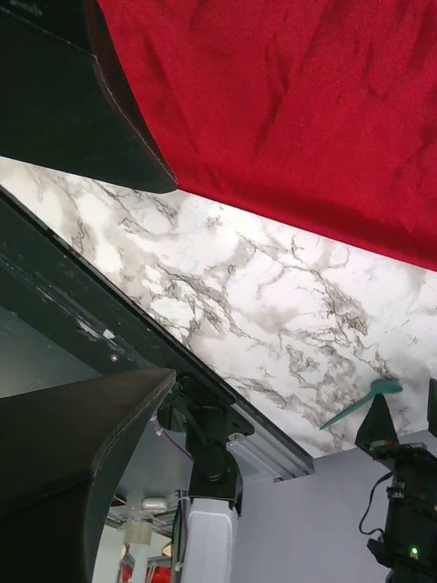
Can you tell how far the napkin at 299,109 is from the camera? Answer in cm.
Approx. 28.0 centimetres
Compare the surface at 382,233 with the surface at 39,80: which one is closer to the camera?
The surface at 39,80
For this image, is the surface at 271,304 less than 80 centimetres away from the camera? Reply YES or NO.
YES
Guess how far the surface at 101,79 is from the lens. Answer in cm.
Approx. 7.3 centimetres
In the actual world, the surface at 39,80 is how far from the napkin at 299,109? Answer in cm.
Approx. 25.4 centimetres
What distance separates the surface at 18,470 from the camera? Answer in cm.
Approx. 6.6 centimetres
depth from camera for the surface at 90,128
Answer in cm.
Approx. 9.1 centimetres
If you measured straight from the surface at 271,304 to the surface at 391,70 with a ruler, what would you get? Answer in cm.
Approx. 25.0 centimetres
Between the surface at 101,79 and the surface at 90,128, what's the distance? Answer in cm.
Approx. 2.0 centimetres
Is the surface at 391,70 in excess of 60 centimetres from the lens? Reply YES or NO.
NO
